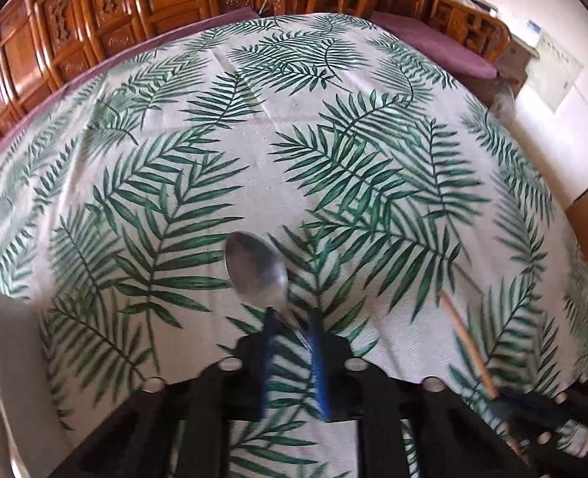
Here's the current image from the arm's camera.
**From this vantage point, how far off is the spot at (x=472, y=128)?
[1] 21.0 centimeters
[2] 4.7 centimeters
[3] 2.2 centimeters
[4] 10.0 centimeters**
[1] 21.0 centimeters

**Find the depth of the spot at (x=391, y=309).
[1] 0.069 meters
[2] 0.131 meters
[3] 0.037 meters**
[2] 0.131 meters

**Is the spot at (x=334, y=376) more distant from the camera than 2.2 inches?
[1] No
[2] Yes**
[2] Yes

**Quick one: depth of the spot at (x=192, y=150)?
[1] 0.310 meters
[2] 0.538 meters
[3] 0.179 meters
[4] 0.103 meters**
[3] 0.179 meters

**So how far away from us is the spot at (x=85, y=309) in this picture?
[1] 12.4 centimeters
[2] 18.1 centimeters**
[1] 12.4 centimeters

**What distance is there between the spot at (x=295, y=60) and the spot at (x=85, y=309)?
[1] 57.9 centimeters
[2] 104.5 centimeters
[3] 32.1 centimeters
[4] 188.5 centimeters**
[3] 32.1 centimeters

